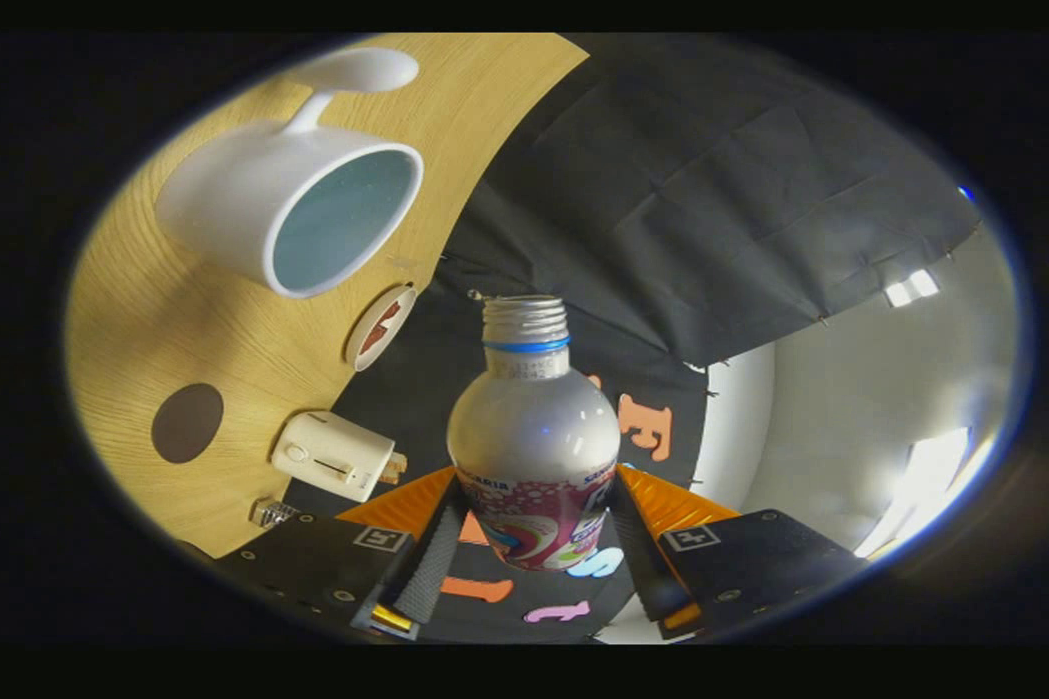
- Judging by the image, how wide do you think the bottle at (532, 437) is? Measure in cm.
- Probably around 6.1 centimetres.
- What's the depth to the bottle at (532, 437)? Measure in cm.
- 9.8 centimetres, roughly.
